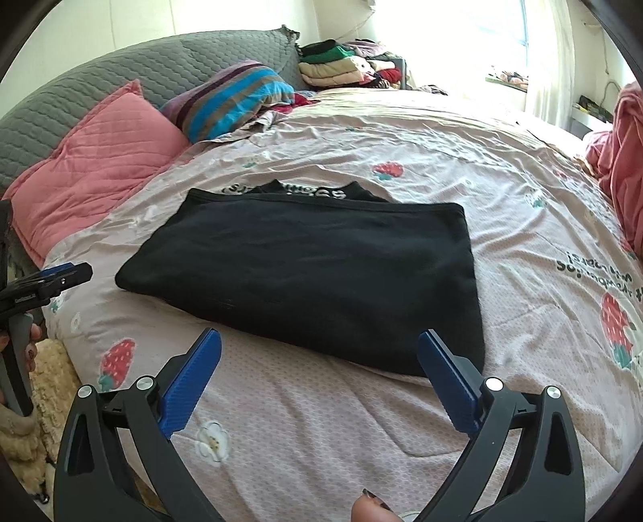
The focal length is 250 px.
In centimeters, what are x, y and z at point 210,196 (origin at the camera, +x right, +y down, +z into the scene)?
(-18.0, -11.0, 36.8)

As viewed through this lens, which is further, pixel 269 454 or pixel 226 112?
pixel 226 112

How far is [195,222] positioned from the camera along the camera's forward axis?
0.316 meters

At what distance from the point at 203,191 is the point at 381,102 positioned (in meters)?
0.980

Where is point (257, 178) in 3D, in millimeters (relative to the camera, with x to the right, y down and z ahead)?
(-116, -159, 429)

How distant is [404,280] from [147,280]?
0.910ft

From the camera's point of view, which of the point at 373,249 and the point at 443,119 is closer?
the point at 373,249

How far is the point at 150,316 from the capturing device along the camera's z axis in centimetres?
22.5

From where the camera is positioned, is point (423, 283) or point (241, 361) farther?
point (423, 283)

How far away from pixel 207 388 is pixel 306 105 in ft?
4.027

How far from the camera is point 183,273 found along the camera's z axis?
226mm

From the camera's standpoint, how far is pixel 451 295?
0.190 m

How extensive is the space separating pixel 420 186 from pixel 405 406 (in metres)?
0.334

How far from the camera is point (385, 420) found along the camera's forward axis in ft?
0.456

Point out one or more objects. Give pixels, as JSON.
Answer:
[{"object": "grey headboard", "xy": [121, 76]}]

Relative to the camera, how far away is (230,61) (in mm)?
934

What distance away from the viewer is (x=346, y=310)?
0.619 ft

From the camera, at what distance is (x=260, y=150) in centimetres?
55.9
